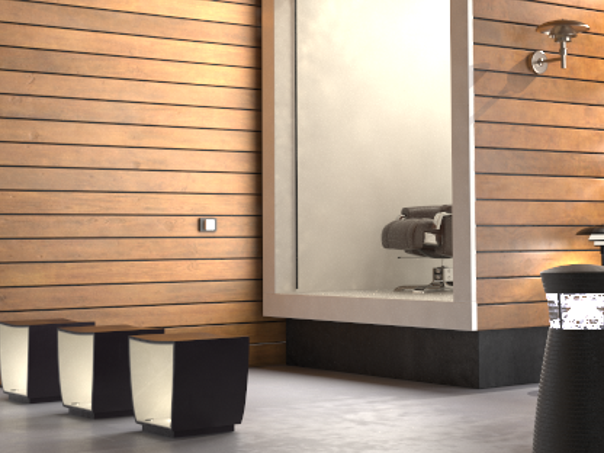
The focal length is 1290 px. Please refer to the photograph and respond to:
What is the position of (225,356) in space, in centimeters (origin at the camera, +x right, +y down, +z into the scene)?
(-31, 53, 534)

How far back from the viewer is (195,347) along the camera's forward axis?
527cm

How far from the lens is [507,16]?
21.8 feet

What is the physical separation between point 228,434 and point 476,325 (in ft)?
5.57

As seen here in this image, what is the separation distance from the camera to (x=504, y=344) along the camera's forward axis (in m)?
6.84

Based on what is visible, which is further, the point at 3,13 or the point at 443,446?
the point at 3,13

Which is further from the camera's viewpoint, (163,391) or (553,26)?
(553,26)

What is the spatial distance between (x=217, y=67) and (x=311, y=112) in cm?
66

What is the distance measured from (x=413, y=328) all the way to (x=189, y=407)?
7.24 feet

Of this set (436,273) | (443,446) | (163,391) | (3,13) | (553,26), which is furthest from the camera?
(436,273)

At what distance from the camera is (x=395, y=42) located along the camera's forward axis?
8.60 metres

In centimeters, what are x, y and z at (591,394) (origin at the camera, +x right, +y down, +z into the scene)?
(92, 54, 406)

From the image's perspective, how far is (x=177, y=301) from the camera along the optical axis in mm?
7891

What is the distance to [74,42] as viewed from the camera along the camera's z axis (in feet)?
24.8

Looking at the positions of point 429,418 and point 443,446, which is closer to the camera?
point 443,446

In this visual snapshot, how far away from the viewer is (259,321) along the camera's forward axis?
8.22 m

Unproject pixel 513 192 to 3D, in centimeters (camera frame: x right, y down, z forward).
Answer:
(110, -18, 666)

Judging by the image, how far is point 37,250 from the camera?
24.3ft

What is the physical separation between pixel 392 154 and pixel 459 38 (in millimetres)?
2073

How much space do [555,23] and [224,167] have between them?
248 cm

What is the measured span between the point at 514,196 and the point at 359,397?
1.31 m

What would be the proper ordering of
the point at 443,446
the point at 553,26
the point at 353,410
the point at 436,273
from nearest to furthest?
1. the point at 443,446
2. the point at 353,410
3. the point at 553,26
4. the point at 436,273

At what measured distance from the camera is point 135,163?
7.75 meters
